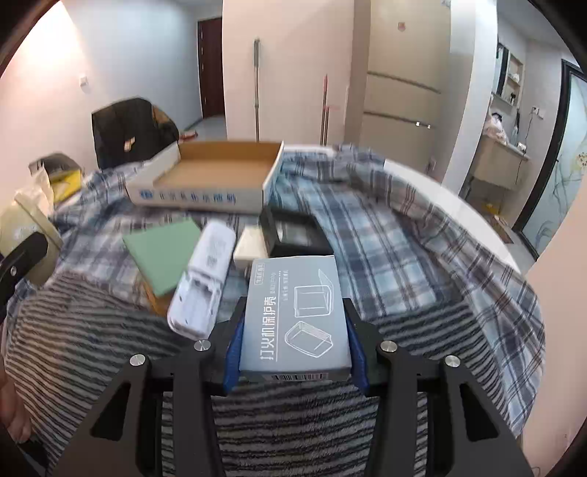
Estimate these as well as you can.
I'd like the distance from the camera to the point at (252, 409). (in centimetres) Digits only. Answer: 11.1
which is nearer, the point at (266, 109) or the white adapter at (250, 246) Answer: white adapter at (250, 246)
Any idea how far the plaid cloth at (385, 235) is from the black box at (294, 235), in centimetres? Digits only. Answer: 12.2
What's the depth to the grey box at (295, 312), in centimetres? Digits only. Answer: 9.7
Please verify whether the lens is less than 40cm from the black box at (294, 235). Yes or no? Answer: Yes
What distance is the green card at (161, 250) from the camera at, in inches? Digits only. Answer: 7.5
